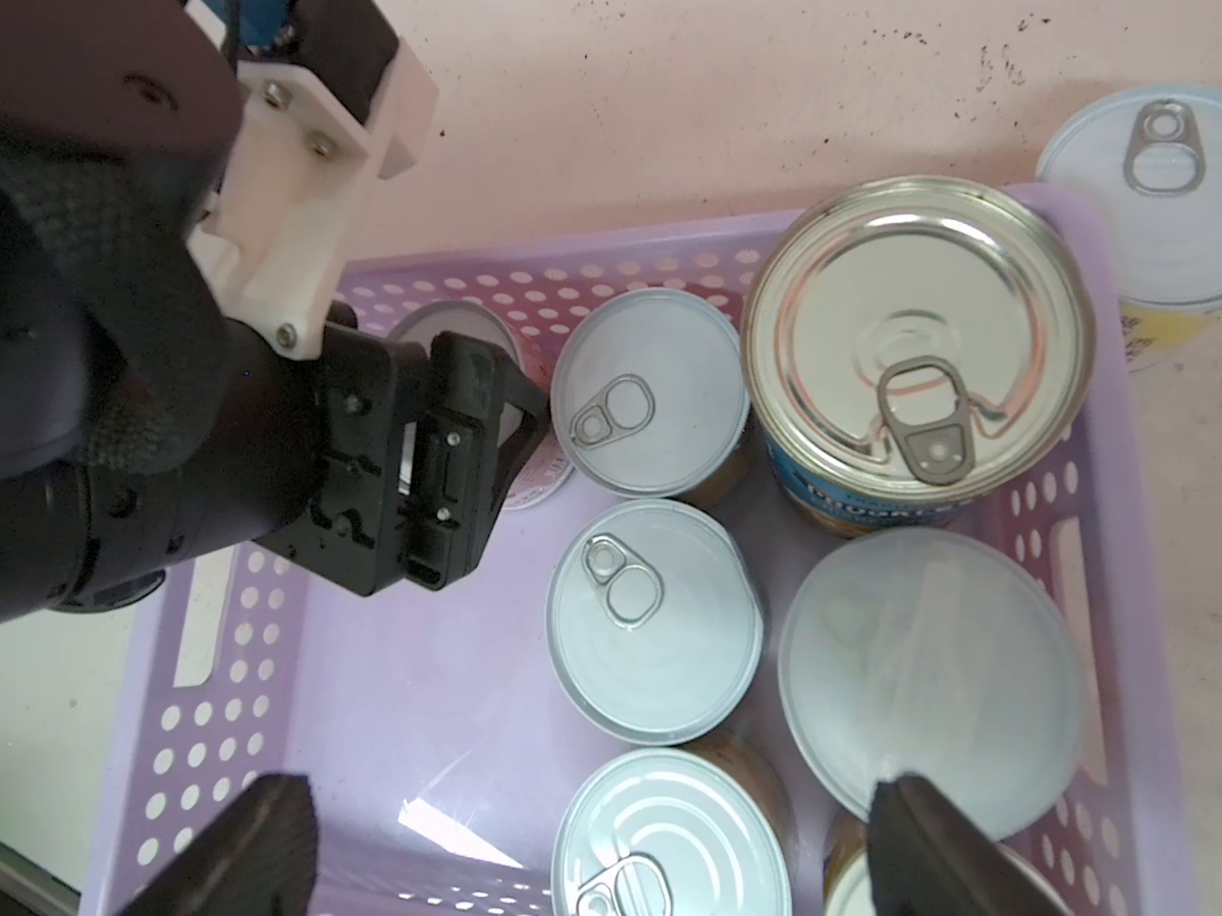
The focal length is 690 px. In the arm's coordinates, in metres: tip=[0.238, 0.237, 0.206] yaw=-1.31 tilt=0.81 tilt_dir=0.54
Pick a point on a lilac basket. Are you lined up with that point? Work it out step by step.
Lilac basket: pixel (402, 697)
Where the gripper would land if it went straight down: (725, 725)
Gap right in the picture ~ -0.157 m
Gap up in the picture ~ 0.002 m
Picture right, in the arm's axes = (cos(yaw), sin(yaw)) = (cos(-1.31), sin(-1.31)) = (0.258, -0.966)
Picture up, in the arm's axes = (-sin(yaw), cos(yaw)) = (0.966, 0.258)
Move = gap right * picture right + gap up * picture up = -0.157 * (0.258, -0.966) + 0.002 * (0.966, 0.258) = (-0.039, 0.152) m
Goal = tip + move = (0.238, 0.237) + (-0.039, 0.152) = (0.199, 0.389) m
Distance to move = sqrt((-0.039)**2 + 0.152**2) = 0.157 m
Lined up (within 0.02 m)? 0.157 >= 0.02, so no
